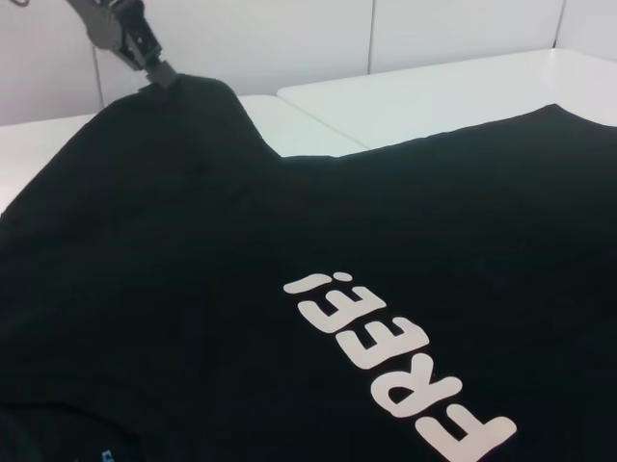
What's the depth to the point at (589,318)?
about 15.1 in
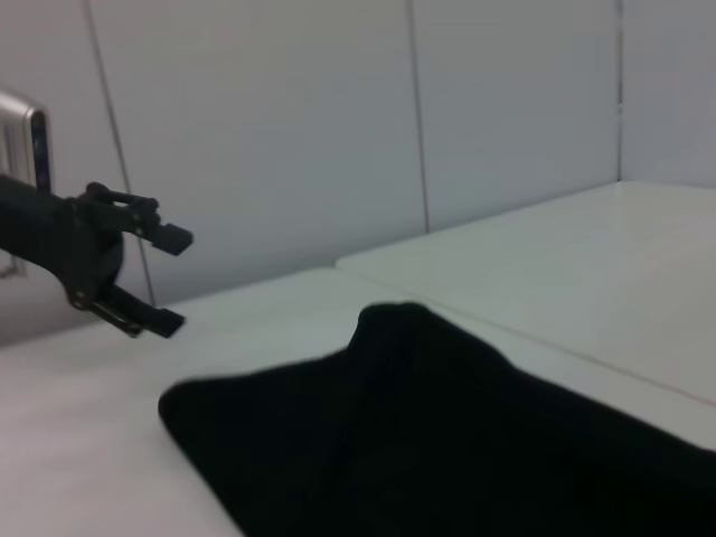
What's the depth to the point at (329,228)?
about 36.0 in
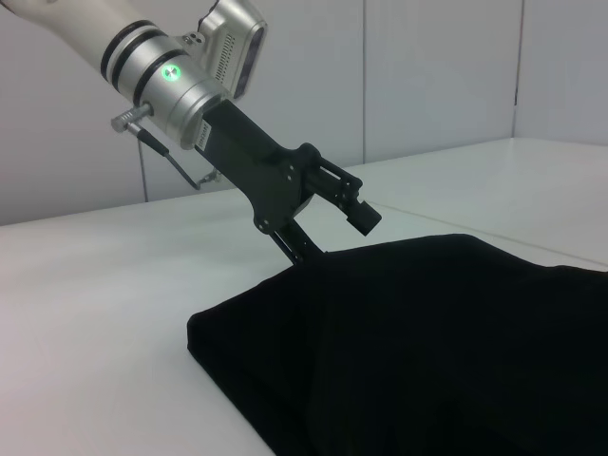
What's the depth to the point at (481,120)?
about 46.6 in
